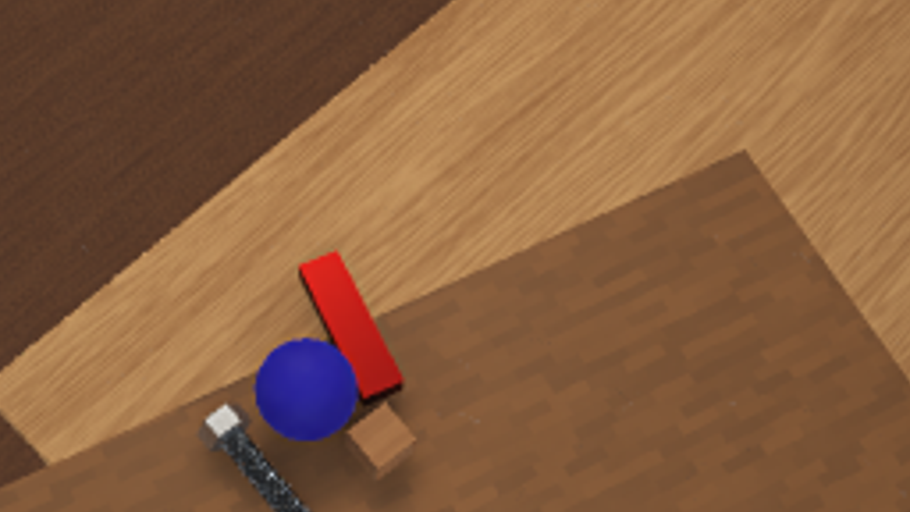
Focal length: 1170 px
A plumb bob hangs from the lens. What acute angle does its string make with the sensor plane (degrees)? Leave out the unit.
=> 63
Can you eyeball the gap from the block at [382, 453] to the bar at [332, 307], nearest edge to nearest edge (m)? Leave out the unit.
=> 0.012
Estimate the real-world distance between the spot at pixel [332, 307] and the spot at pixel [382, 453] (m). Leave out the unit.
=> 0.116
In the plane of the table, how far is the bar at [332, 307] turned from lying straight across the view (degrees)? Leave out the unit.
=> 63
